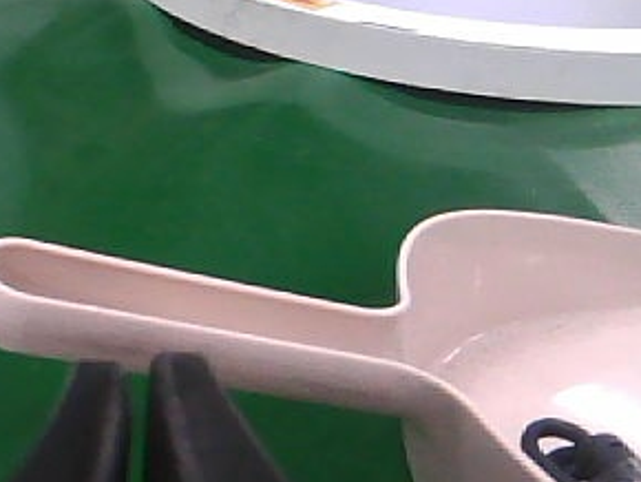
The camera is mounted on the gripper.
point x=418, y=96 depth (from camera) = 64 centimeters
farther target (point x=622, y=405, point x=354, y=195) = point x=354, y=195
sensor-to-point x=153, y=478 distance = 11 centimeters
